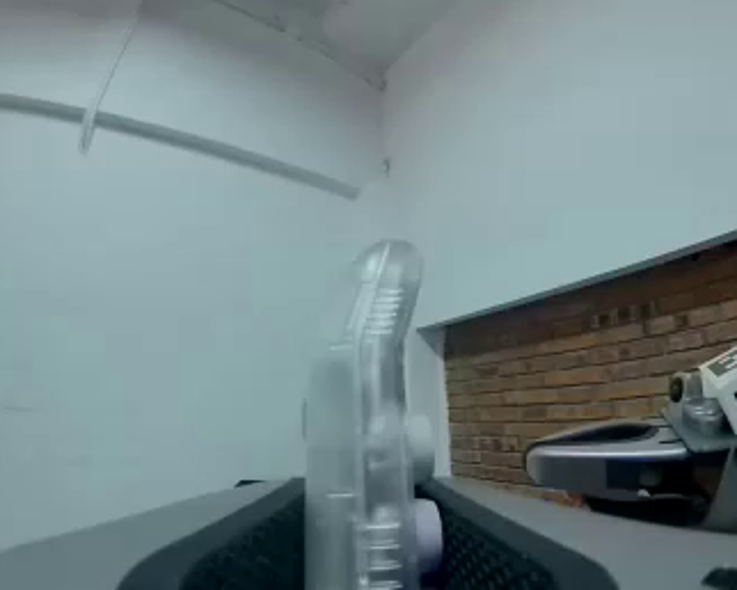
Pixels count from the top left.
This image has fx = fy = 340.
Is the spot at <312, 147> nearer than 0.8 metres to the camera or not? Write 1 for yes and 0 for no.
0
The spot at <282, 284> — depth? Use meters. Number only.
1.52
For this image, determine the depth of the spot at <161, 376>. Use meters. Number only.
1.14
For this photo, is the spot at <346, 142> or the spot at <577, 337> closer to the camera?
spot at <577, 337>
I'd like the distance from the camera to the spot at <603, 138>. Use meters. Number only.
1.07
